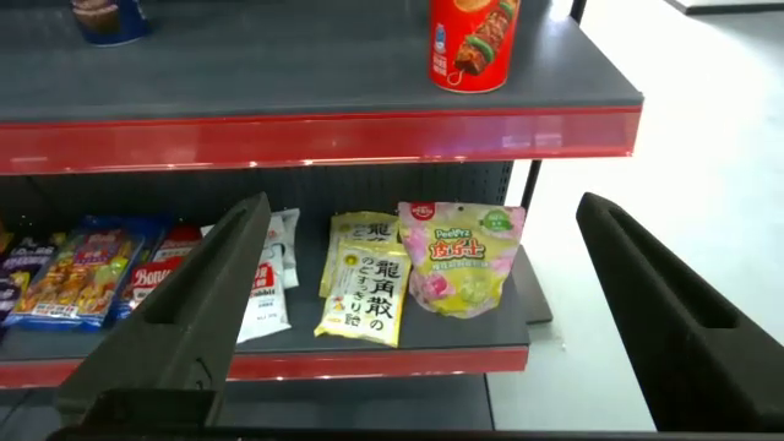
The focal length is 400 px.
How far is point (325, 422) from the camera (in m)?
0.929
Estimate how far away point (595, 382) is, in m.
1.121
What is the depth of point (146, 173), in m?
0.740
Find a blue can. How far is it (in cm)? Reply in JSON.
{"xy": [113, 23], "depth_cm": 41.1}
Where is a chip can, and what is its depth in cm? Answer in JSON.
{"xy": [472, 23], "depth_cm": 28.1}
